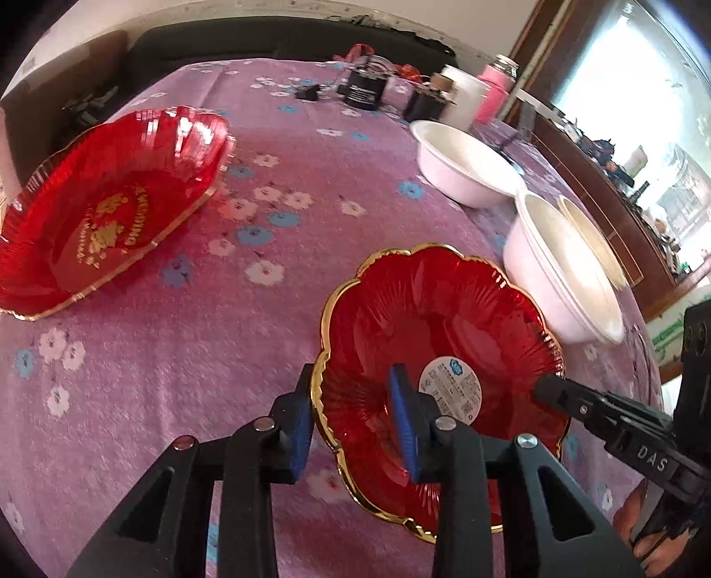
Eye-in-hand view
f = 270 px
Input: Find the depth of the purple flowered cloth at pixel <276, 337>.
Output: 13.5 cm
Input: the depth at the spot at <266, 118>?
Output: 25.0 cm
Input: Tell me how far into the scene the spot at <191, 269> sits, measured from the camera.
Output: 13.9 cm
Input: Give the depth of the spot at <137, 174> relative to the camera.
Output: 15.7 cm
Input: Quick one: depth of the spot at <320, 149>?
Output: 23.4 cm
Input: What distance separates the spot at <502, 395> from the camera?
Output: 13.8 cm
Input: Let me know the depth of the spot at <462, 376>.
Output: 14.1 cm
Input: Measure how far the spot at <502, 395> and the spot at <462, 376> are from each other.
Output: 3.1 cm
